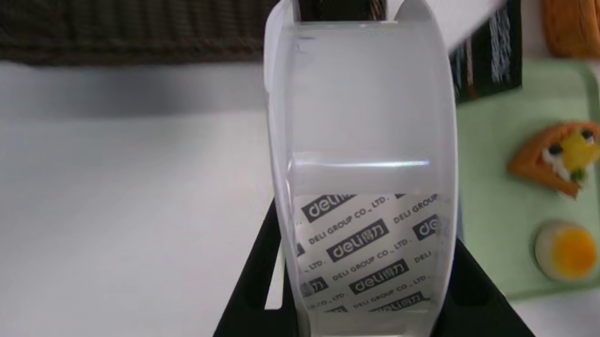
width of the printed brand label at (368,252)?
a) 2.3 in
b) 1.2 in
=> b
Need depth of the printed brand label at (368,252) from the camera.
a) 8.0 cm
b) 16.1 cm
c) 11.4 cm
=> a
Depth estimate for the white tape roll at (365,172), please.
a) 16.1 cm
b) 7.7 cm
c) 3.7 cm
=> b
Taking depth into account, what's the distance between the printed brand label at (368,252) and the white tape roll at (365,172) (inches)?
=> 0.7 in
